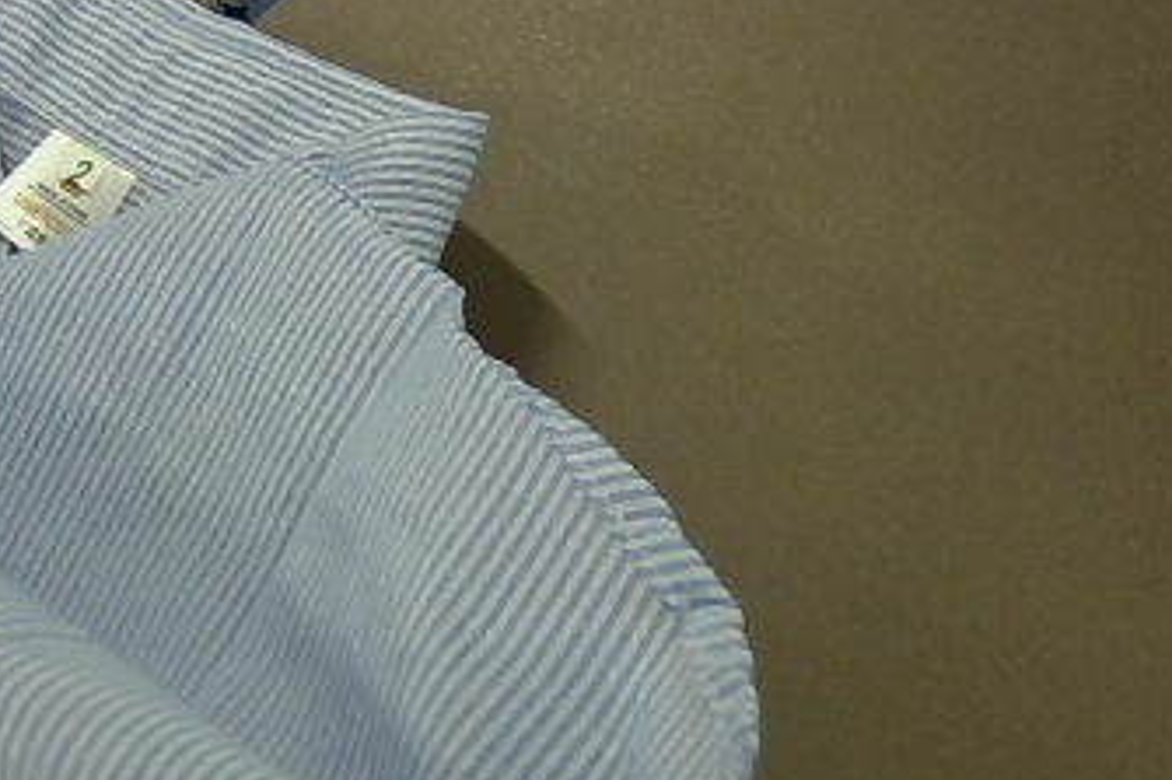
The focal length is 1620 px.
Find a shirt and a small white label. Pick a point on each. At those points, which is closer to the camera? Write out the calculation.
Shirt: at (78, 753), depth ~ 21.7 cm
Small white label: at (64, 190), depth ~ 30.8 cm
Depths: 21.7 < 30.8
Answer: shirt
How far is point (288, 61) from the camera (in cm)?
31.4
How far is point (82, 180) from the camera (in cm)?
30.9
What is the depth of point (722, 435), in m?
0.27
